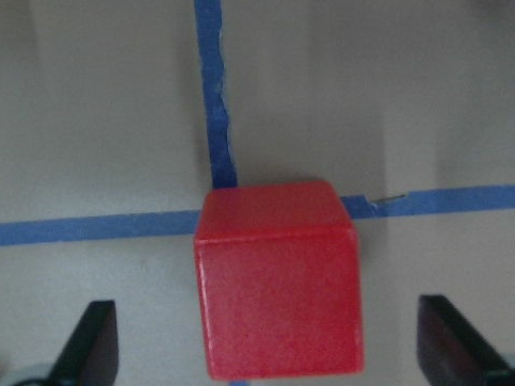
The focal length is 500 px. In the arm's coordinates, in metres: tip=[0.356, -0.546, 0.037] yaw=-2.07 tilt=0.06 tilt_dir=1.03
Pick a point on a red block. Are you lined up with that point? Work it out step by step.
Red block: pixel (275, 246)
Going straight down, the gripper lands at: (263, 308)
Gap right in the image ≈ 0.003 m
Gap up in the image ≈ 0.023 m
Image right, in the arm's axes = (cos(yaw), sin(yaw)) = (cos(-2.07), sin(-2.07)) = (-0.479, -0.878)
Image up, in the arm's axes = (-sin(yaw), cos(yaw)) = (0.878, -0.479)
Move = gap right * image right + gap up * image up = 0.003 * (-0.479, -0.878) + 0.023 * (0.878, -0.479) = (0.019, -0.014) m
Goal = tip + move = (0.356, -0.546) + (0.019, -0.014) = (0.375, -0.560) m
Distance to move = sqrt(0.019^2 + (-0.014)^2) = 0.024 m
Lined up (within 0.02 m)? 0.024 >= 0.02, so no
